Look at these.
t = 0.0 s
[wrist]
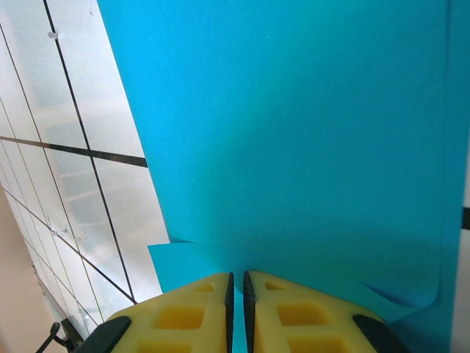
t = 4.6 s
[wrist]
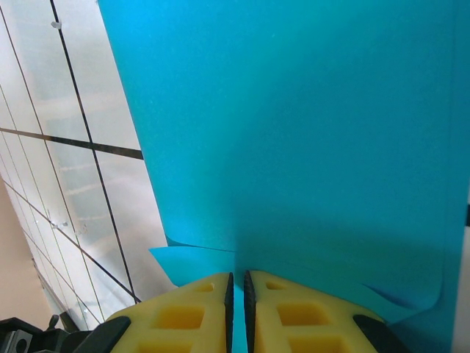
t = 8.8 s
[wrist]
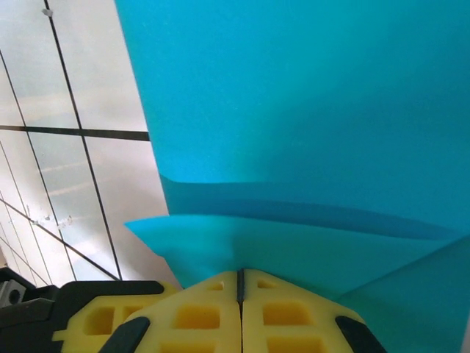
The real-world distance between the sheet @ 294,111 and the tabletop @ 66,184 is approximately 7.5 inches.
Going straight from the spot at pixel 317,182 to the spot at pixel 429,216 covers 0.9 inches.
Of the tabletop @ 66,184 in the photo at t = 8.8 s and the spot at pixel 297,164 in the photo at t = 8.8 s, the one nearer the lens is the spot at pixel 297,164 in the photo at t = 8.8 s.
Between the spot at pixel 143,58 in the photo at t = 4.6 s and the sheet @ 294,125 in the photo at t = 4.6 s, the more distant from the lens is the spot at pixel 143,58 in the photo at t = 4.6 s.
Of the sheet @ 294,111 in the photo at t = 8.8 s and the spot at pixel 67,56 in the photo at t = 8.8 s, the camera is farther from the spot at pixel 67,56 in the photo at t = 8.8 s.
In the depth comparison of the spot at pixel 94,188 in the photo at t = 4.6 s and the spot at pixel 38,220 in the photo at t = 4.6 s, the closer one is the spot at pixel 94,188 in the photo at t = 4.6 s.
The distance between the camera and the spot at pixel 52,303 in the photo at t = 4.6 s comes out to 23.7 inches.
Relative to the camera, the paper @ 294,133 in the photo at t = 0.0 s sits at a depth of 2.6 inches.
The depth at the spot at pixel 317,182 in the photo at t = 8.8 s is 2.7 inches.
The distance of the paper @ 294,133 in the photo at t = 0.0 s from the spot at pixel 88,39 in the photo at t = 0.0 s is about 4.0 inches.
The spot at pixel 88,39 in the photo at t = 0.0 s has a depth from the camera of 4.6 inches.
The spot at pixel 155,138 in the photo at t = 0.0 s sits 4.0 inches from the camera.
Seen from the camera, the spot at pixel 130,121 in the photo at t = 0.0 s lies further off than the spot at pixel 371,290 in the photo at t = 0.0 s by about 2.0 inches.
